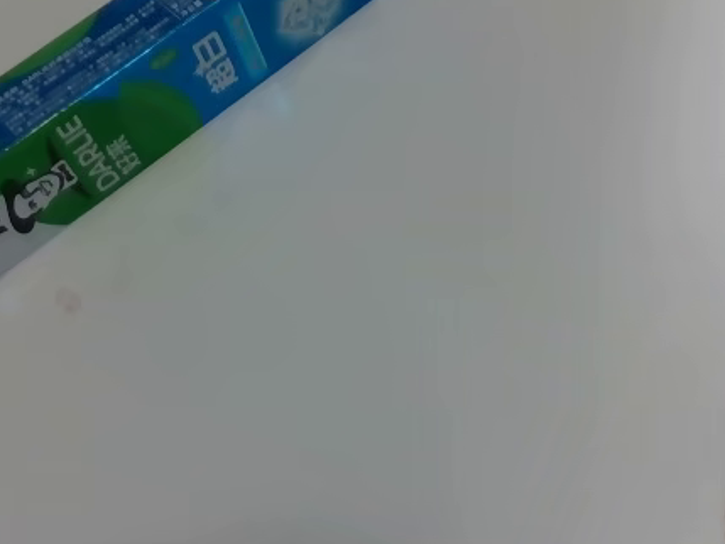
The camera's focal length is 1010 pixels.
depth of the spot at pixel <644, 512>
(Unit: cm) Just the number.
36.9
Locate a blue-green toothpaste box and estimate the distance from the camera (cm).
<136, 78>, 47.4 centimeters
